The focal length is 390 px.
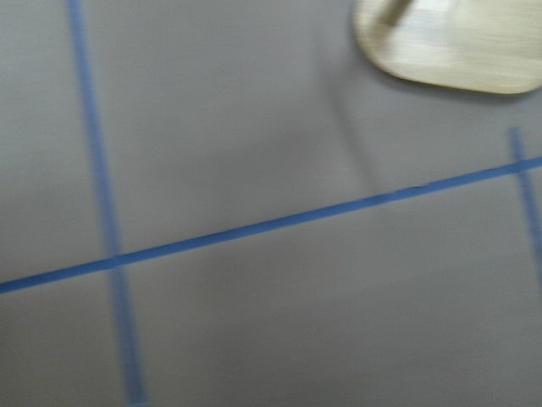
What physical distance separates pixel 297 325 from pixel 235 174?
0.154 m

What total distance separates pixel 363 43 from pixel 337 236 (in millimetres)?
191

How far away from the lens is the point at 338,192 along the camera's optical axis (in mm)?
379

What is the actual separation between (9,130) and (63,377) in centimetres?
23.7

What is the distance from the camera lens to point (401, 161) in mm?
383

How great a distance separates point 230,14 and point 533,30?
307 mm

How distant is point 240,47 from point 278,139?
0.324ft

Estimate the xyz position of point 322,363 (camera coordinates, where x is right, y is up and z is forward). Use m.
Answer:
(0.047, -0.147, 0.367)

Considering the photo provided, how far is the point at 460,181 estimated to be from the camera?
1.259 feet

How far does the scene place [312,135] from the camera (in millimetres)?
382

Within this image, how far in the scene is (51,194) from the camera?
370mm

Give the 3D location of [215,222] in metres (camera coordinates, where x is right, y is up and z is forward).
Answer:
(-0.053, -0.016, 0.373)

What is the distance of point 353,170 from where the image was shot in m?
0.381

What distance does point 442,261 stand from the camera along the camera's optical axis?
377mm

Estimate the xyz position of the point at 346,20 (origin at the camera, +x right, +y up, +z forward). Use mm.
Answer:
(75, 184, 392)

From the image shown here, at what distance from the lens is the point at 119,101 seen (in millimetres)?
379

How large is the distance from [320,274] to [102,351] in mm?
213

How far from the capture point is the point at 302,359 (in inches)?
14.44
